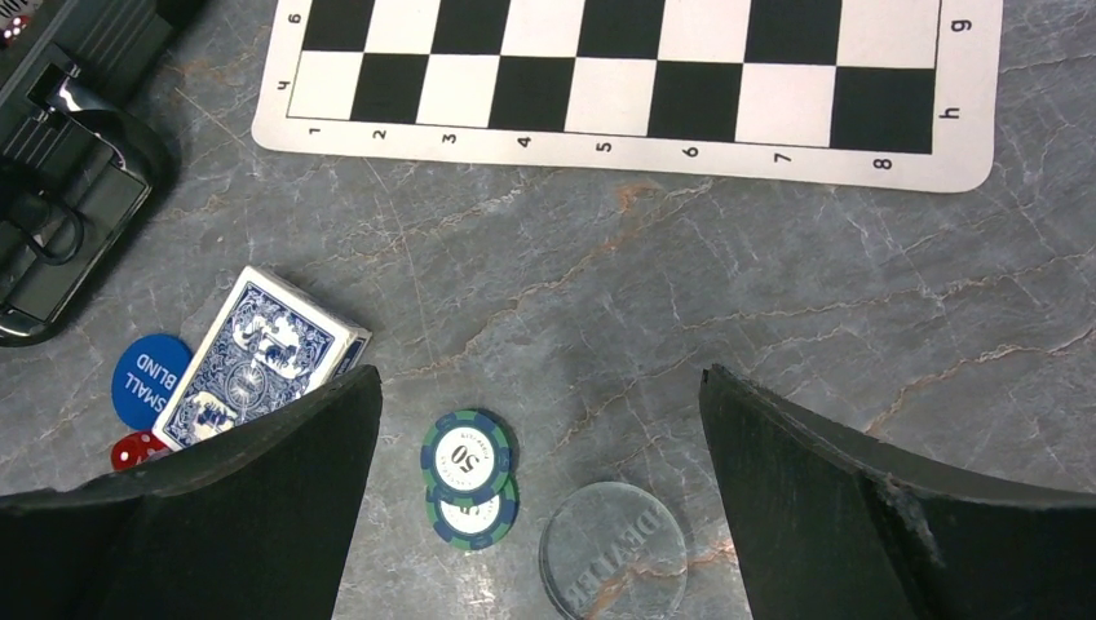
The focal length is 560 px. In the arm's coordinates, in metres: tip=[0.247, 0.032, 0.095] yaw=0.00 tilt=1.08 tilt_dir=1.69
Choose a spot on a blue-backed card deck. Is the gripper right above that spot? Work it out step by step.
Blue-backed card deck: pixel (279, 348)
Spot straight below the gripper: (588, 388)
Error right in the picture ≈ -0.134 m
Error up in the picture ≈ 0.019 m
Picture right, in the arm's axes = (cos(yaw), sin(yaw)) = (cos(0.00), sin(0.00)) = (1.000, 0.000)
Picture up, in the arm's axes = (-sin(yaw), cos(yaw)) = (0.000, 1.000)
Move = error right * picture right + error up * picture up = -0.134 * (1.000, 0.000) + 0.019 * (0.000, 1.000) = (-0.134, 0.019) m
Goal = tip + move = (0.247, 0.032) + (-0.134, 0.019) = (0.113, 0.051) m
Length of the move = sqrt((-0.134)^2 + 0.019^2) = 0.135 m
Lined up (within 0.02 m)? 0.135 >= 0.02, so no
